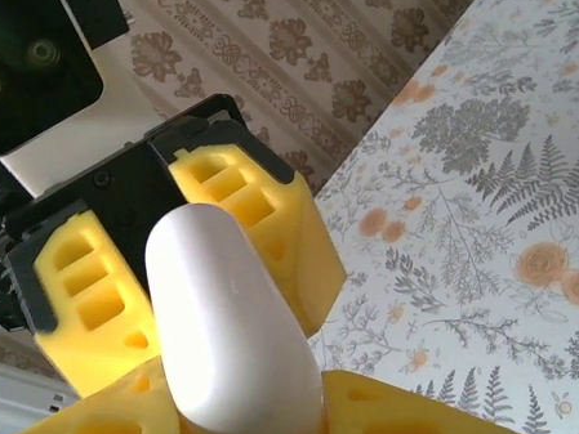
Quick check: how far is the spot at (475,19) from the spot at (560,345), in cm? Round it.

48 centimetres

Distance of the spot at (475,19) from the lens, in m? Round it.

0.70 metres

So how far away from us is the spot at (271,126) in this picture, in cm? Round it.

76 centimetres

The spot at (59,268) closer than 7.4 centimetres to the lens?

no

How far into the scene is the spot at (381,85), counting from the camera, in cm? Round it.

80 centimetres

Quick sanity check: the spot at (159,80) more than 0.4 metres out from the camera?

yes

